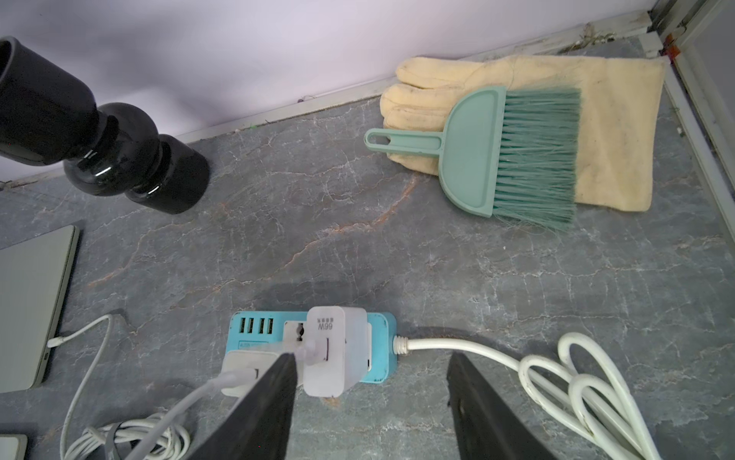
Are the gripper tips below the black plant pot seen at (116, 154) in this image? Yes
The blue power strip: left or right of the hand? Left
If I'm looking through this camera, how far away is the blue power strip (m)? 0.241 m
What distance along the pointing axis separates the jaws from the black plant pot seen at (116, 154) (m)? 0.207 m
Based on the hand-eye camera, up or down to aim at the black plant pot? Up
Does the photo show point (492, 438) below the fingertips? Yes
